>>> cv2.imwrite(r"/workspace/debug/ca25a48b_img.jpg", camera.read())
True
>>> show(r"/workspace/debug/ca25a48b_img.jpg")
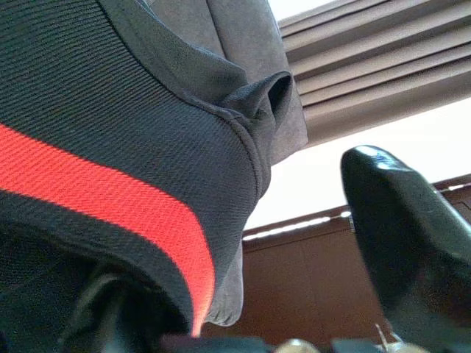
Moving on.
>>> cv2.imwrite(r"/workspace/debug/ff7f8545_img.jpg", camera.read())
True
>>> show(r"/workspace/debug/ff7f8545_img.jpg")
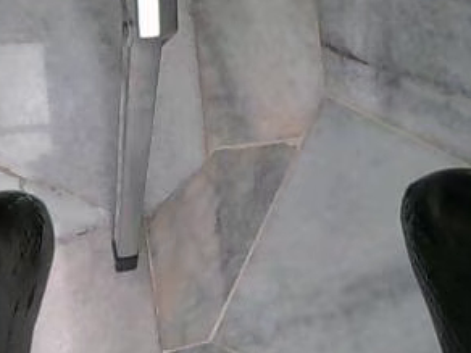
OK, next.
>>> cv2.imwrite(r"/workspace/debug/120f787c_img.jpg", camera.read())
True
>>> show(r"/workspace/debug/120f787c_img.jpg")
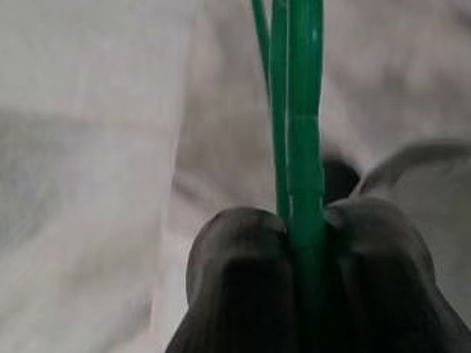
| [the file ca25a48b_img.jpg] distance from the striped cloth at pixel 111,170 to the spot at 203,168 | 2.4 centimetres |
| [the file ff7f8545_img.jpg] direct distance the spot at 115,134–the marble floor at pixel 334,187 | 23.9 centimetres |
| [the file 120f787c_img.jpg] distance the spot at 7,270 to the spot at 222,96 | 28.6 centimetres |
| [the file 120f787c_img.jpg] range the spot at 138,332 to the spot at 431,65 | 40.6 centimetres |
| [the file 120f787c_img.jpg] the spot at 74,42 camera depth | 61.1 centimetres |
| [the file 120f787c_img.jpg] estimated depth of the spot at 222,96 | 61.1 centimetres |
